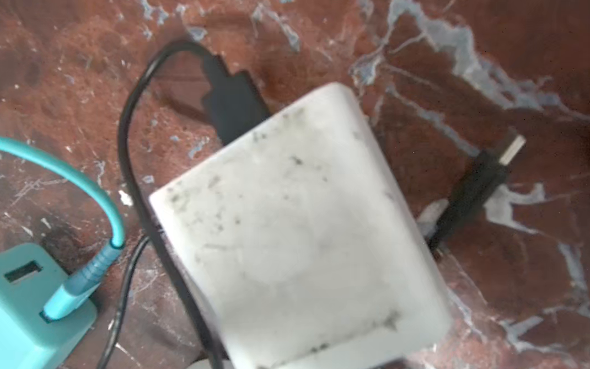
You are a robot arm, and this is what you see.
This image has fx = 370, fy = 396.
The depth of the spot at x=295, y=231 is 8.3 cm.
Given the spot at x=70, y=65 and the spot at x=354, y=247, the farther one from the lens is the spot at x=70, y=65.
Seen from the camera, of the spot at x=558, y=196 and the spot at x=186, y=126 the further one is the spot at x=186, y=126.
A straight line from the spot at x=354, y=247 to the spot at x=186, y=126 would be 7.1 cm long.
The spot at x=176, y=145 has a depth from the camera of 12.6 cm.
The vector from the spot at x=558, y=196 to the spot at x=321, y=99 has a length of 6.8 cm.
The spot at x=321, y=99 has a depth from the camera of 7.8 cm.
